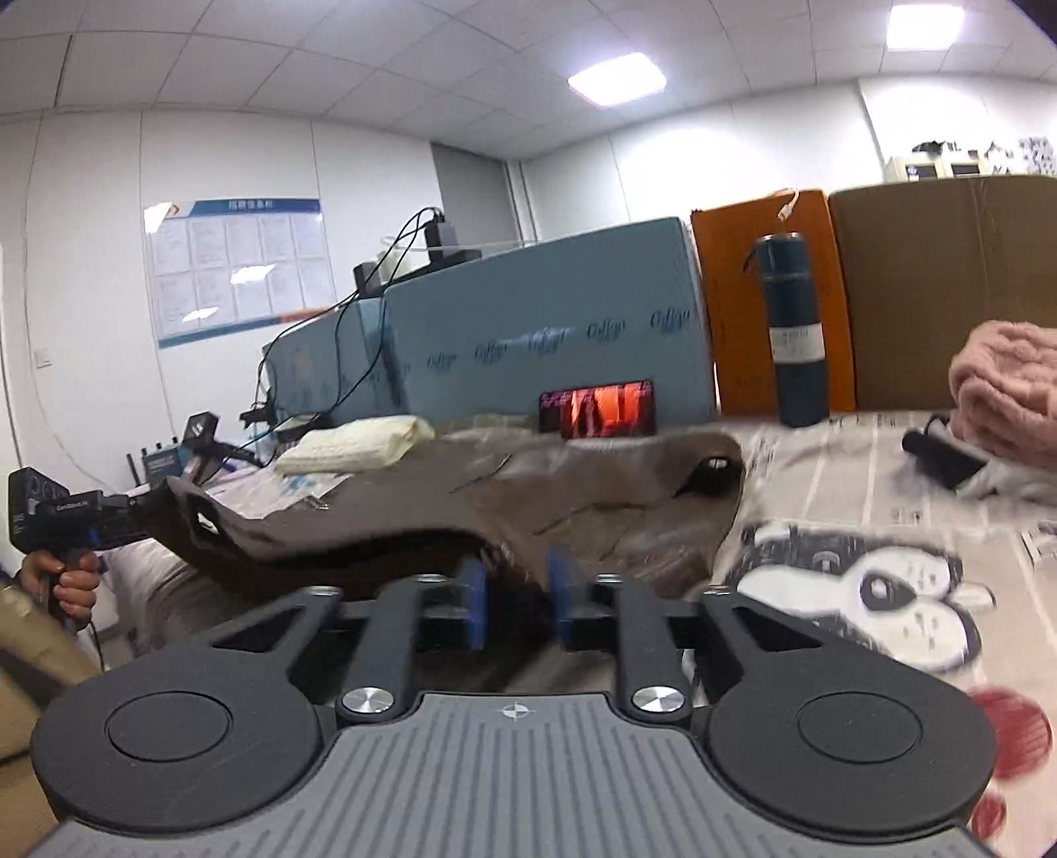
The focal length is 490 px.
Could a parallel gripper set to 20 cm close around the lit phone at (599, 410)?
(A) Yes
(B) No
A
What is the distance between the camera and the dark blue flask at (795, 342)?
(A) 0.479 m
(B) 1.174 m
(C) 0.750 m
A
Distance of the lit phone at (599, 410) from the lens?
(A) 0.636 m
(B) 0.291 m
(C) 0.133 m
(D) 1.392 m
A
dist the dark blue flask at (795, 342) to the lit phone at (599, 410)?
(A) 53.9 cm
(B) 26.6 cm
B
